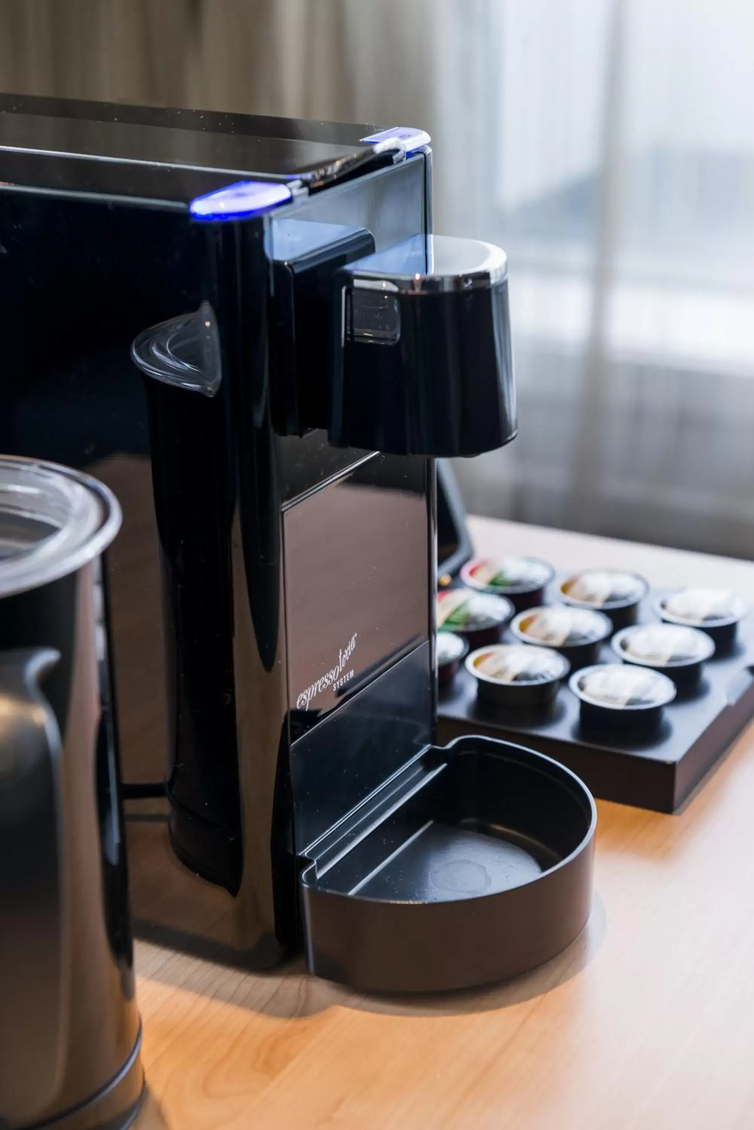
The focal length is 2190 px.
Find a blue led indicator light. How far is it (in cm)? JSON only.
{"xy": [240, 200], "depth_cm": 72.5}
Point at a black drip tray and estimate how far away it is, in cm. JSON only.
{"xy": [452, 872], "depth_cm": 83.1}
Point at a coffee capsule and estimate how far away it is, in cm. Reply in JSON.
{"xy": [517, 674], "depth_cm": 95.3}
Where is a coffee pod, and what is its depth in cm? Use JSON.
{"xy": [621, 695], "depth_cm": 92.9}
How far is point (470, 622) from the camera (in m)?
1.019
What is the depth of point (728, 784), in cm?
93.4
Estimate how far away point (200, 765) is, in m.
0.793
